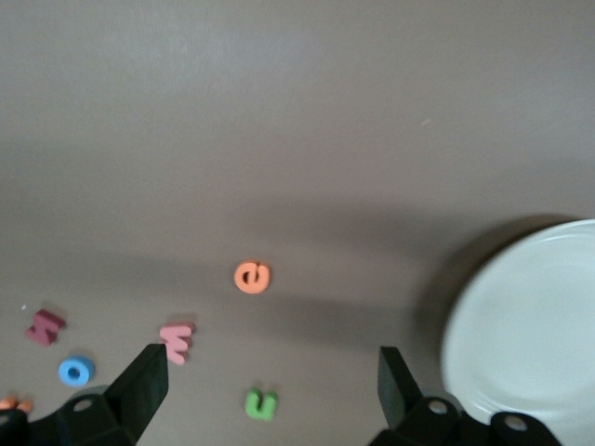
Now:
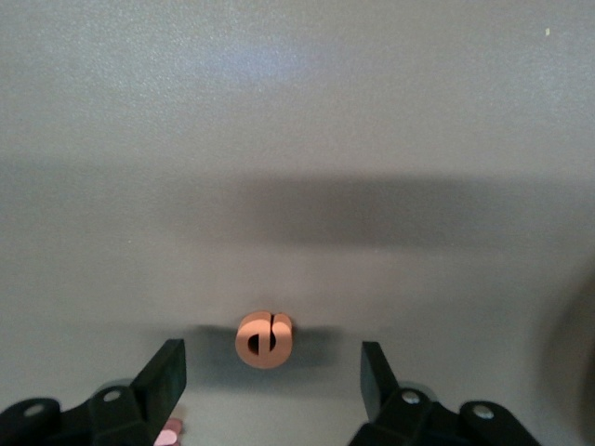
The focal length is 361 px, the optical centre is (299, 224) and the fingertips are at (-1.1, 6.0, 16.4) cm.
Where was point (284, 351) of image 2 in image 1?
[263, 283]
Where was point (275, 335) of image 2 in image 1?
[258, 273]
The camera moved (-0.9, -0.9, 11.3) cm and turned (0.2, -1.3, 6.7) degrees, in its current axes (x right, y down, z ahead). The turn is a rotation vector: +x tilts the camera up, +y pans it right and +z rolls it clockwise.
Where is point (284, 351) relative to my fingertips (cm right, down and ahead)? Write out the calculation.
Match in image 1: (263, 283)
Lens distortion: small
With the camera's turn undone = (263, 283) rotated by (-0.2, 1.3, -6.7) degrees = (278, 288)
Parallax in y = 288 - 351 = -63 px
Pixels from centre = 288 - 224 = 64 px
Depth = (focal length * move down - pixels from centre * move ahead) / parallax = (361 * (-0.9) - 64 * 11.3) / (-63) = (-324.9 - 723.2) / (-63) = -1048.1 / (-63) = 16.6 cm
Right of the camera = (x - centre x) * depth / focal length = (284 - 299) * 16.6 / 361 = -0.7 cm
Down from the camera = (y - centre y) * depth / focal length = (351 - 224) * 16.6 / 361 = 5.8 cm
Offset = (right, down, depth) - fingertips = (-0.7, 5.8, 16.6) - (-1.1, 6.0, 16.4) = (0.4, -0.2, 0.2) cm
If I closed now, would that point be between the fingertips? yes
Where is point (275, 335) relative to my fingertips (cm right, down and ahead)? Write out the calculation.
Match in image 1: (258, 273)
Lens distortion: small
With the camera's turn undone = (258, 273) rotated by (-0.2, 1.3, -6.7) degrees = (272, 278)
Parallax in y = 278 - 335 = -57 px
Pixels from centre = 278 - 224 = 54 px
Depth = (focal length * move down - pixels from centre * move ahead) / parallax = (361 * (-0.9) - 54 * 11.3) / (-57) = (-324.9 - 610.2) / (-57) = -935.1 / (-57) = 16.4 cm
Right of the camera = (x - centre x) * depth / focal length = (275 - 299) * 16.4 / 361 = -1.1 cm
Down from the camera = (y - centre y) * depth / focal length = (335 - 224) * 16.4 / 361 = 5.0 cm
Offset = (right, down, depth) - fingertips = (-1.1, 5.0, 16.4) - (-1.1, 6.0, 16.4) = (0.0, -1.0, 0.0) cm
If I closed now, would that point be between the fingertips? yes
